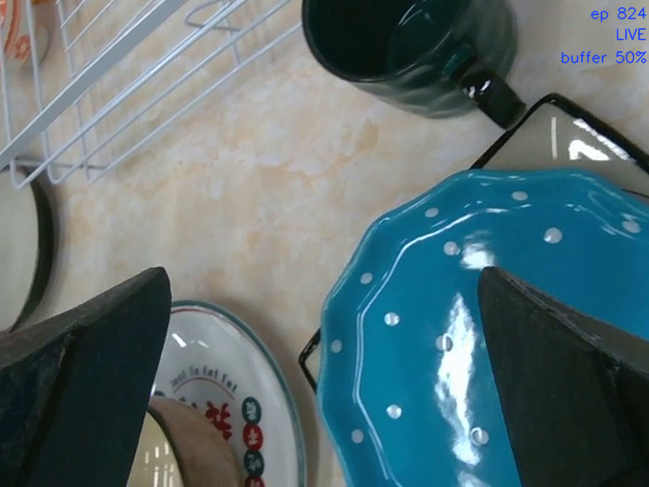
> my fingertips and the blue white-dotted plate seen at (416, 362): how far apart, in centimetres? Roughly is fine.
13 centimetres
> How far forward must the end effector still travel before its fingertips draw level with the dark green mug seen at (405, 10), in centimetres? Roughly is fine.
20 centimetres
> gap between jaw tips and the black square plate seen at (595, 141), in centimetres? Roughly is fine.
16 centimetres
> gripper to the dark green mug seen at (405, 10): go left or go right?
right
